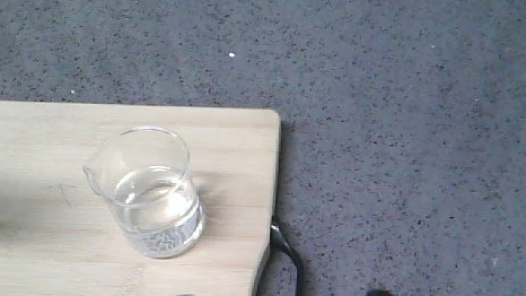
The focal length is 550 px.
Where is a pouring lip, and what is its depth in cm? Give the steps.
Pixel: (99, 191)
Endpoints: (90, 186), (186, 145)
Size in pixels = √((186 − 90)² + (186 − 145)²) = 104 px
Physical size ≈ 5.0 cm
Depth = focal length × physical size / size in pixels = 550 × 5.0 / 104 = 26.4 cm
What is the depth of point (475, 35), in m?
0.429
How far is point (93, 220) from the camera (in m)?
0.321
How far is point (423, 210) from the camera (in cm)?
33.9
